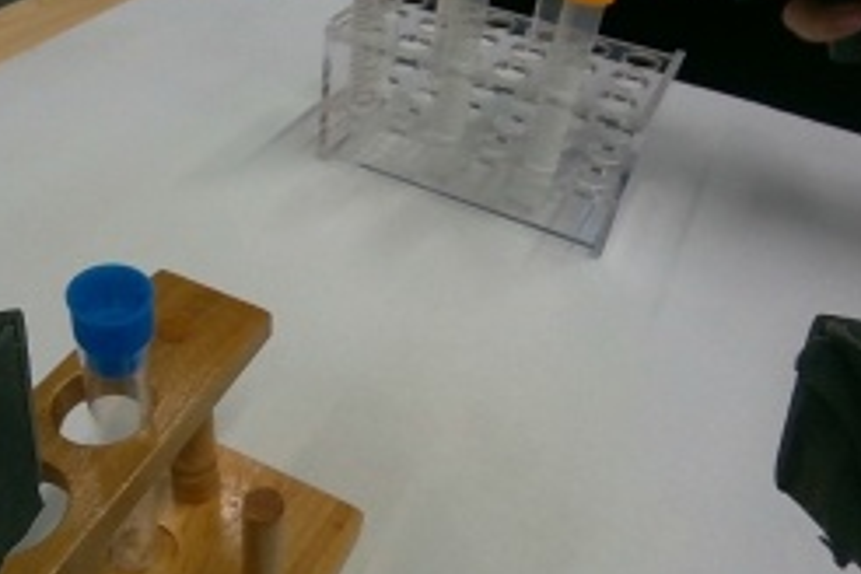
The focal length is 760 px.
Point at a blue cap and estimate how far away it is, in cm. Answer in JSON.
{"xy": [110, 295], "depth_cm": 14.5}
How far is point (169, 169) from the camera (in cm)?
39.0
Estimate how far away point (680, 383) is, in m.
0.30
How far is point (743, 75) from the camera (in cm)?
99.3
